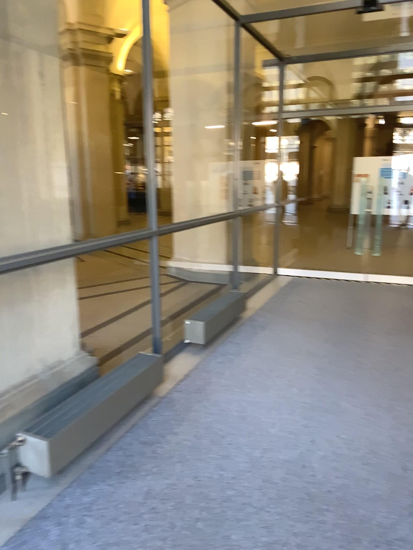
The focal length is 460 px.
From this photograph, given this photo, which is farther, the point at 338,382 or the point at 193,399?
the point at 338,382

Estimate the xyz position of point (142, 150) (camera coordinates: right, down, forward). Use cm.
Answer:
(-49, -91, 348)

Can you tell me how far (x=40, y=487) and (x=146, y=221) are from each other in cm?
194

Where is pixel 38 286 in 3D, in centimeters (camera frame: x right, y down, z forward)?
(-112, 11, 306)

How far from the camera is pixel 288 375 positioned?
3.57 m

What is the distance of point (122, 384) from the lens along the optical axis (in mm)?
2904

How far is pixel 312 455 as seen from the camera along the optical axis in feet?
8.36

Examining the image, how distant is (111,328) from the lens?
183 inches

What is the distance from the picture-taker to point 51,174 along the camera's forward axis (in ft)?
10.3

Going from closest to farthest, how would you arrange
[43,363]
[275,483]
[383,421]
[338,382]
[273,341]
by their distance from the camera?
[275,483] < [383,421] < [43,363] < [338,382] < [273,341]

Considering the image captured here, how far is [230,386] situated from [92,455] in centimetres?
118

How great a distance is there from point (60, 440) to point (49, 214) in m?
1.50

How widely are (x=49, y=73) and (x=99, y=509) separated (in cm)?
263

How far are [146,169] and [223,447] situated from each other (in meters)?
2.03

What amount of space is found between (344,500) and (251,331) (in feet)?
8.11

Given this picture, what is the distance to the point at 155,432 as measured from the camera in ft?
9.18

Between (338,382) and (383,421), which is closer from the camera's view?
(383,421)

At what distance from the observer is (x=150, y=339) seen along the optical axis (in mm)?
3576

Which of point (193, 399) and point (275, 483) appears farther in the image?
point (193, 399)

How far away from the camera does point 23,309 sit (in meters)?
2.95

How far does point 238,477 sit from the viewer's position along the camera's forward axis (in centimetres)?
237

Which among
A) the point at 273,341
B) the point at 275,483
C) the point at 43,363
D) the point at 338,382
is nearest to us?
the point at 275,483

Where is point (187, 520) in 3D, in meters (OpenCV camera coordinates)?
(-0.08, 1.15, 2.09)
